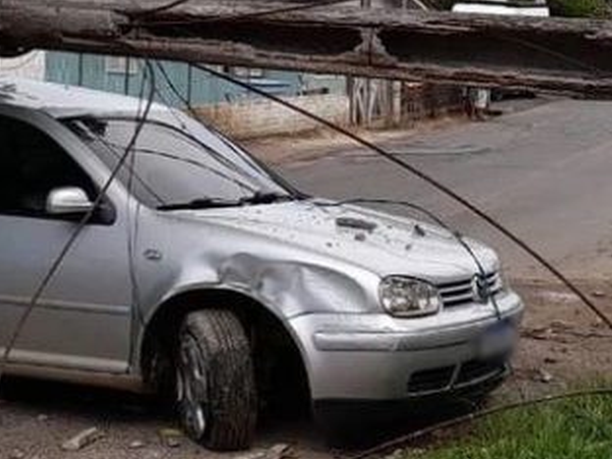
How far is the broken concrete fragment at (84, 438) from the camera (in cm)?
664.8
